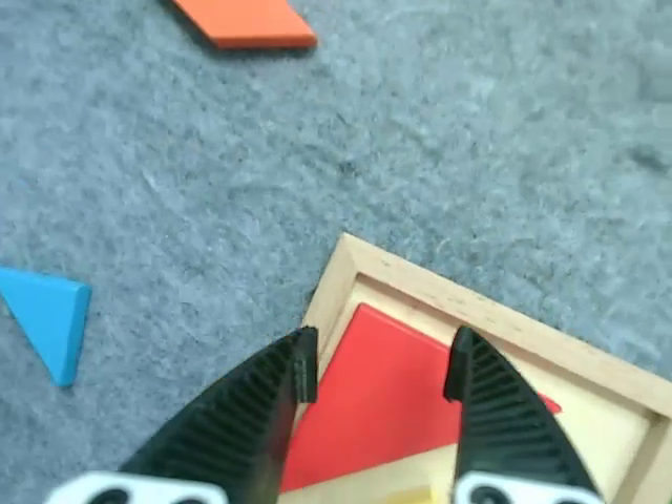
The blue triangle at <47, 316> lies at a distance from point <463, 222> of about 0.140 m.
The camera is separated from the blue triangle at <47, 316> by 0.157 m.
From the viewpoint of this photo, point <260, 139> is 0.160 m away.
